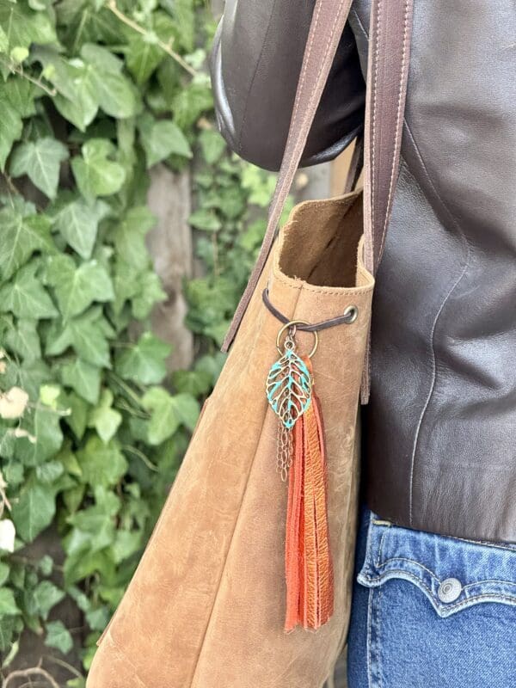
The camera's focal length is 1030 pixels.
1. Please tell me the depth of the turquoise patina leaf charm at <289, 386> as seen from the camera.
Somewhere near 57.6 cm.
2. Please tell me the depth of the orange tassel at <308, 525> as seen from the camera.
Somewhere near 59.0 cm.
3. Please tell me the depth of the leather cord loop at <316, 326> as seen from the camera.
Somewhere near 57.3 cm.
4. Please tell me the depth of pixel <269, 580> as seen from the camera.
Somewhere near 61.5 cm.
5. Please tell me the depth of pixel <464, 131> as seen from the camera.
Somewhere near 56.6 cm.
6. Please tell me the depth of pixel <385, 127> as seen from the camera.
Somewhere near 57.5 cm.
